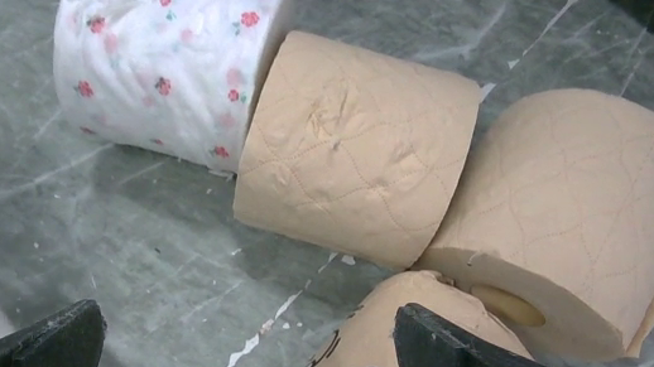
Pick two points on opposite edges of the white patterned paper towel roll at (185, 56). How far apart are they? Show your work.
Real size ≈ 11.6 cm
Edges: (56, 22), (264, 78)
Apparent size = √((264 − 56)² + (78 − 22)²) = 215 px
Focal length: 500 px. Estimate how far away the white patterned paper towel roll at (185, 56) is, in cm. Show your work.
Depth = focal length × real size ÷ apparent size = 500 × 11.6 ÷ 215 = 27.0 cm
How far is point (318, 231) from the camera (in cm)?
27.0
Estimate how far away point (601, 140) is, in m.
0.241
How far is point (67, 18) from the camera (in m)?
0.261
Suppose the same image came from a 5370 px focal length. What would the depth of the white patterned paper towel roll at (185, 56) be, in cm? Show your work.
Depth = focal length × real size ÷ apparent size = 5370 × 11.6 ÷ 215 = 289.7 cm
